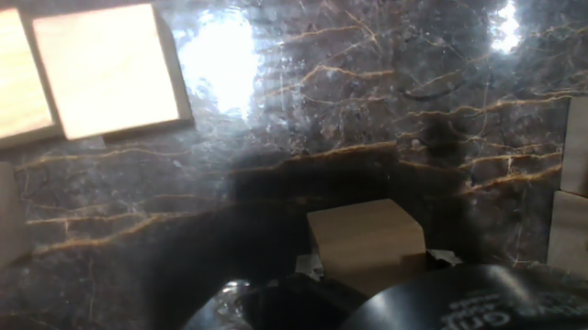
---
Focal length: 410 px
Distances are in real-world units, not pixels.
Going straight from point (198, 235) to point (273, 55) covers 4 inches.
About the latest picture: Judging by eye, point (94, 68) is 7 inches from the camera.
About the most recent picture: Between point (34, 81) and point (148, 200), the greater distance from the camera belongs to point (148, 200).
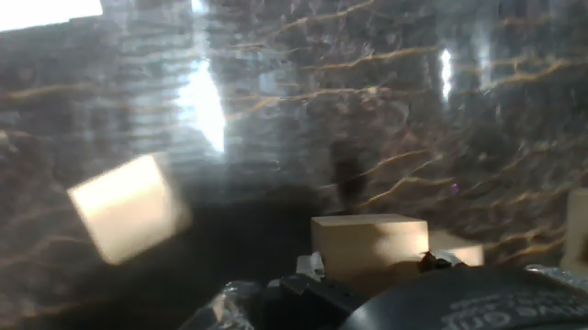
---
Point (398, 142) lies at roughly 13 inches from the camera.
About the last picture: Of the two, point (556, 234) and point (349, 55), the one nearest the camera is point (349, 55).
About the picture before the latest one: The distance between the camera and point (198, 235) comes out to 9 inches.
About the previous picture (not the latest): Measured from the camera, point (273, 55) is 9 inches away.
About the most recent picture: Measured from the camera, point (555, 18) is 14 inches away.
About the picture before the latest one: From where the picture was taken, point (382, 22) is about 9 inches away.
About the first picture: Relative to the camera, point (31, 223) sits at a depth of 9 inches.
